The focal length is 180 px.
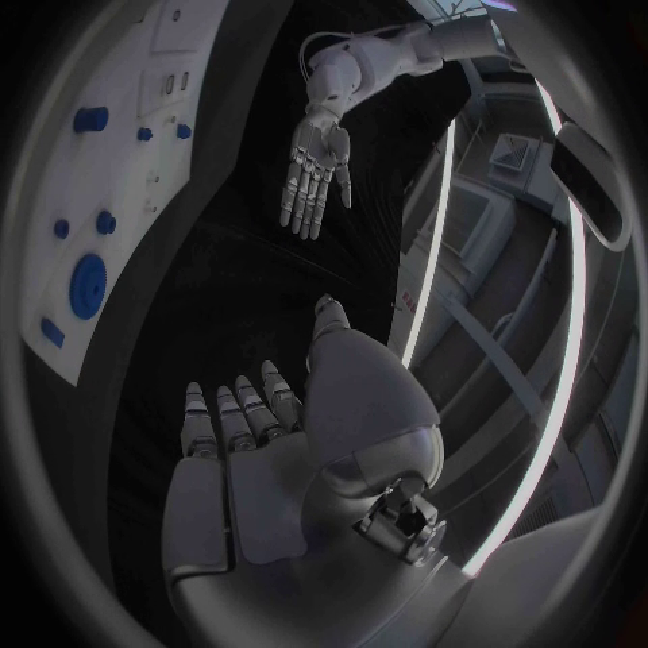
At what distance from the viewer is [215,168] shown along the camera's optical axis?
0.42 meters

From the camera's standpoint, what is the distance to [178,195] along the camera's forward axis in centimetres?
28.2

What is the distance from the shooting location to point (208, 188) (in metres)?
0.43

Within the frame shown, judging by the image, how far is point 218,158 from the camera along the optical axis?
407 millimetres

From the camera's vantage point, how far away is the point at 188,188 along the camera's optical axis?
1.024 feet

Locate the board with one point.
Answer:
(128,177)

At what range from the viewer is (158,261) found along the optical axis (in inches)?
11.19

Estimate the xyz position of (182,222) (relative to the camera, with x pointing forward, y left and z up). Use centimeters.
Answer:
(34.9, 33.8, 20.0)

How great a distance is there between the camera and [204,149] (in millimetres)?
304

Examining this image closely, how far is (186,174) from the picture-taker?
0.28m
